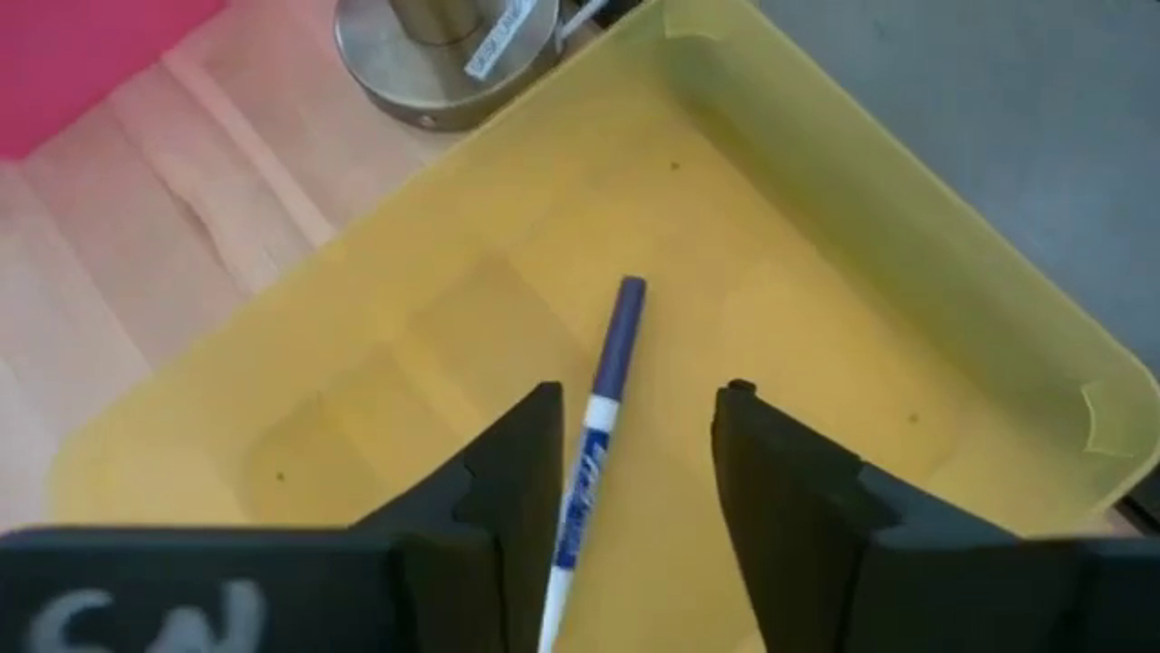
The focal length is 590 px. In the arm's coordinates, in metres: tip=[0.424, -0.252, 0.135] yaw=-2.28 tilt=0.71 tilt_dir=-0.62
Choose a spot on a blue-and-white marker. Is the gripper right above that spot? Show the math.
Blue-and-white marker: pixel (602, 410)
Going straight down, the gripper lands at: (636, 487)
Offset right in the image ≈ -0.012 m
Offset up in the image ≈ 0.025 m
Image right, in the arm's axes = (cos(yaw), sin(yaw)) = (cos(-2.28), sin(-2.28)) = (-0.651, -0.759)
Image up, in the arm's axes = (-sin(yaw), cos(yaw)) = (0.759, -0.651)
Move = offset right × image right + offset up × image up = -0.012 × (-0.651, -0.759) + 0.025 × (0.759, -0.651) = (0.027, -0.007) m
Target = tip + move = (0.424, -0.252) + (0.027, -0.007) = (0.451, -0.259) m
Length of the move = √(0.027² + (-0.007)²) = 0.028 m
Lined up (within 0.02 m)? 0.028 ≥ 0.02, so no
